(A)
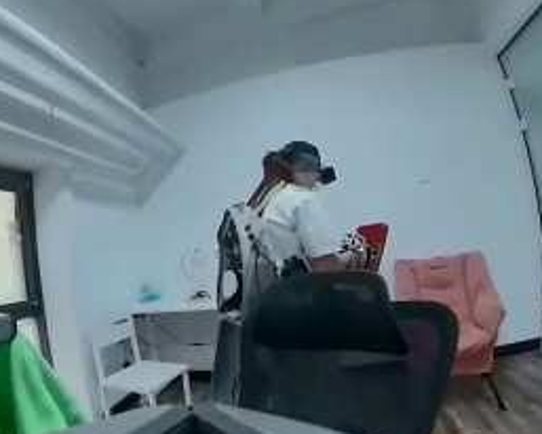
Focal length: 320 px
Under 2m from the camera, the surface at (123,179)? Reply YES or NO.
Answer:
NO.
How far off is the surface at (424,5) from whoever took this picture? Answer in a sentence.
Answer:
The camera sees the surface at (424,5) at a depth of 2.62m.
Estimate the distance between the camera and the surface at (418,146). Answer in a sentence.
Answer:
The image puts the surface at (418,146) at a depth of 2.50m.
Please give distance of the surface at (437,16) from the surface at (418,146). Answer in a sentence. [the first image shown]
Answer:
From the surface at (437,16) to the surface at (418,146) it is 1.28m.
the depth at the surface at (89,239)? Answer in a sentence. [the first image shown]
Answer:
Along the camera's viewing axis, the surface at (89,239) is 1.98m out.
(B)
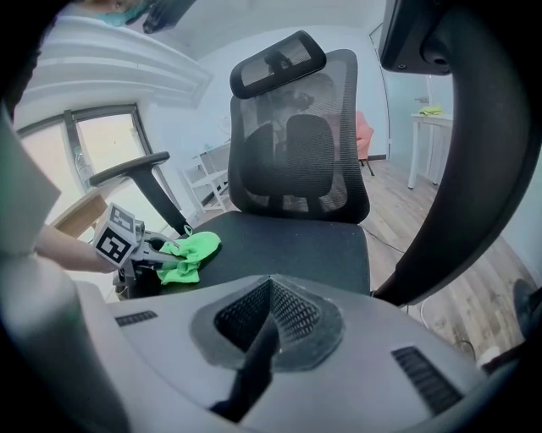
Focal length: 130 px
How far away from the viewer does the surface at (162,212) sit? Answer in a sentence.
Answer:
Seen from the camera, the surface at (162,212) lies at a depth of 0.35m.
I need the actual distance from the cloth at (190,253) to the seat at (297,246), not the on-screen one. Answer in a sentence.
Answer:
A string stretched from the cloth at (190,253) to the seat at (297,246) would measure 0.24m.
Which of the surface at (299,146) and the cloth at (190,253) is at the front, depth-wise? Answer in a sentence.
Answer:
Of the surface at (299,146) and the cloth at (190,253), the lower depth value goes to the cloth at (190,253).
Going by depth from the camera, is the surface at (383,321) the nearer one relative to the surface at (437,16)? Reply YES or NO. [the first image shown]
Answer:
YES.
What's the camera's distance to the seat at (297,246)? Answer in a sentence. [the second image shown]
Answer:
The z-distance from the camera to the seat at (297,246) is 0.26m.
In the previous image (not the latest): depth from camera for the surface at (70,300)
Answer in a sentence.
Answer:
From the lens, the surface at (70,300) is about 1.68m away.
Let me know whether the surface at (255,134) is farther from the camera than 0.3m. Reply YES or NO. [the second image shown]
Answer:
YES.
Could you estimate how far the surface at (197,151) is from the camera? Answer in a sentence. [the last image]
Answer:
The surface at (197,151) has a depth from the camera of 1.80m.
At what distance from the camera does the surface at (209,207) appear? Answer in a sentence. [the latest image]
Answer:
From the lens, the surface at (209,207) is about 1.73m away.
